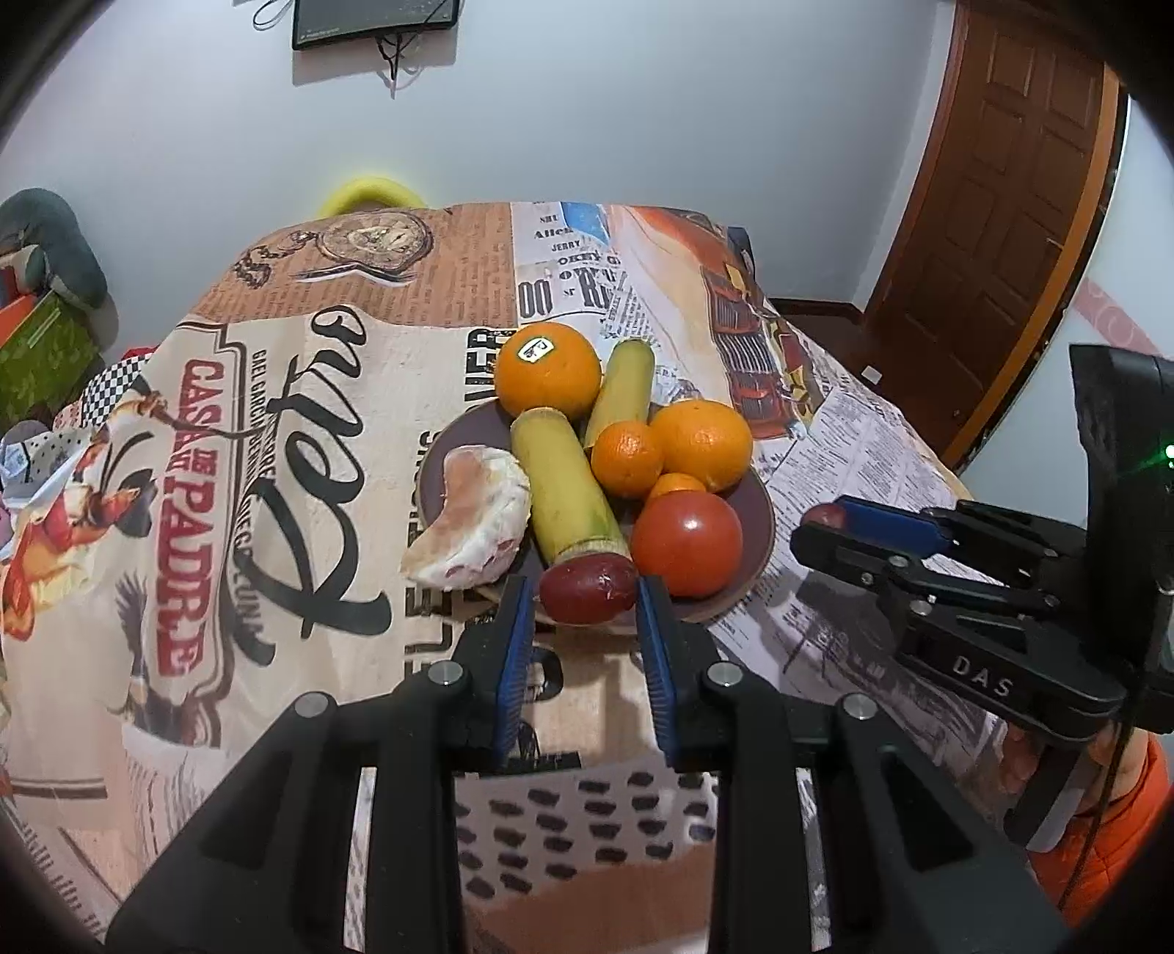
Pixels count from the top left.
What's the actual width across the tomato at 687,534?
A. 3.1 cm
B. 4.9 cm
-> B
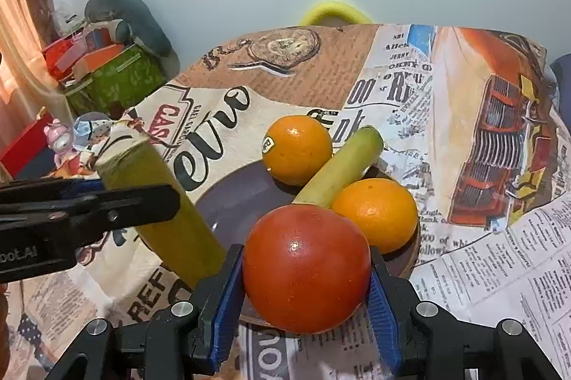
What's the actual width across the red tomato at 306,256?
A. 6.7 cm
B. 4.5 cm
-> B
